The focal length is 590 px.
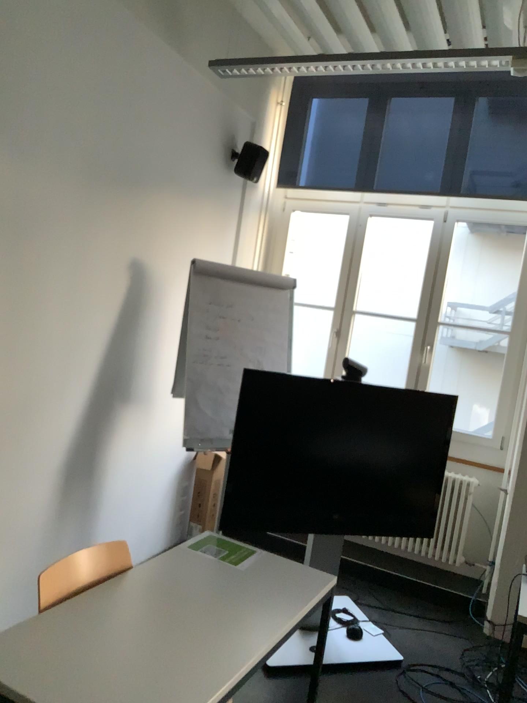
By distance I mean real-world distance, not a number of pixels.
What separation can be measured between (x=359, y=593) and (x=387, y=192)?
8.81 ft

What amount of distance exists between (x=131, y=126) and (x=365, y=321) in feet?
7.39

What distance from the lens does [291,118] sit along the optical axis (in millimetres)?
4531

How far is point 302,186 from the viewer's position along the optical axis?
14.9ft

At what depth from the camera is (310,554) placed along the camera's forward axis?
311 cm

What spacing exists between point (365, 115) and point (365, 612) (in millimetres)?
3468

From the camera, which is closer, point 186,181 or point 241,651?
point 241,651

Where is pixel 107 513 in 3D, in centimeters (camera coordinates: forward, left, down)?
(336, 89, 97)

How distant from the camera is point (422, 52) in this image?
9.43 ft

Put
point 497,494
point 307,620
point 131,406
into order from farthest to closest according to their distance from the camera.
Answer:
point 497,494
point 131,406
point 307,620

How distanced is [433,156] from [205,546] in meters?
2.99

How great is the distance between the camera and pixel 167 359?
11.9ft

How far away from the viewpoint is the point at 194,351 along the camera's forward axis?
3.31 metres

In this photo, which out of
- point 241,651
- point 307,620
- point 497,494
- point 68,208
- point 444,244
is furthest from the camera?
point 444,244

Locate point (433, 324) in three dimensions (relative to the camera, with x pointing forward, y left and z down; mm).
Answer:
(4227, -1229, -142)

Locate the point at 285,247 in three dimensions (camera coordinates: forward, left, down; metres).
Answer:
(4.82, -0.19, -0.79)

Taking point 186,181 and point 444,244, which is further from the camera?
point 444,244

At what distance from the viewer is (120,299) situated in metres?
3.18

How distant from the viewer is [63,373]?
9.33 feet

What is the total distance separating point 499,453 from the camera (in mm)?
3996

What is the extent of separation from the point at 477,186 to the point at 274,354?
68.7 inches

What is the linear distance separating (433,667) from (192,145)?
3.21 metres

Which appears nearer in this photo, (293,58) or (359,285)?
(293,58)
